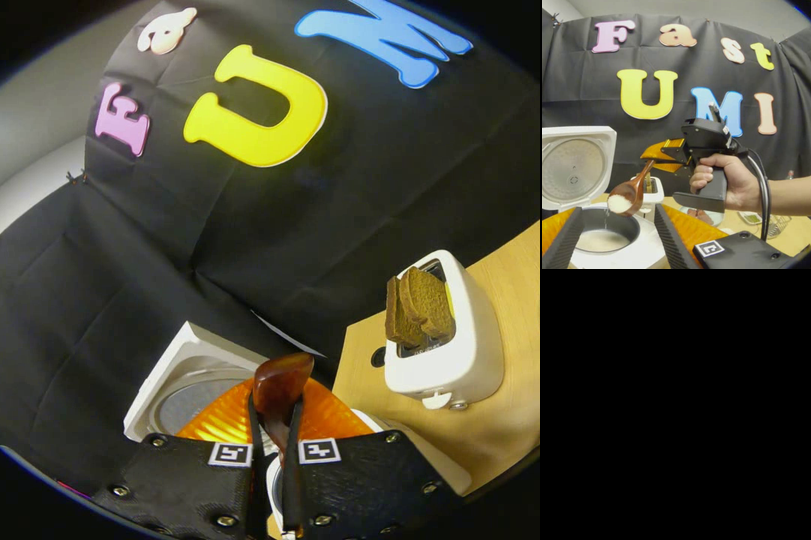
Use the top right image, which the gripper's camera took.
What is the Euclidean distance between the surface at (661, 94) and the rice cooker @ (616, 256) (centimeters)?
85.8 cm
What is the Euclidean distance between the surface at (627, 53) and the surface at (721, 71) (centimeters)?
61.0 cm
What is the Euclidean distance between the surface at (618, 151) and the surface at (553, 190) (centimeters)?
56.7 cm
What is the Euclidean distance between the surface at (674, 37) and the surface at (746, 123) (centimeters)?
77.9 cm
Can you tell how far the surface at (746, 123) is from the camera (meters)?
1.007 m
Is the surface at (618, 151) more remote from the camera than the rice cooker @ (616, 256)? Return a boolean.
true
